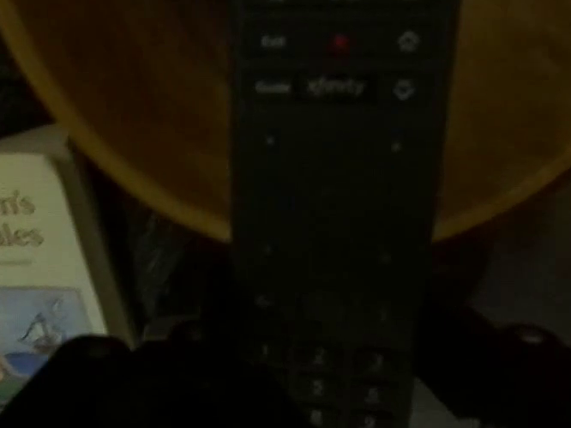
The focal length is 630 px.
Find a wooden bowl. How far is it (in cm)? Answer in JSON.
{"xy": [131, 174], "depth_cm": 23.3}
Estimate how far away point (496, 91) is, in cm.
29.7
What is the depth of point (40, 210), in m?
0.294
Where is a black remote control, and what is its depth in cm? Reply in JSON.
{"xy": [339, 165], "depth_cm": 13.1}
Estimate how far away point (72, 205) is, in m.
0.296
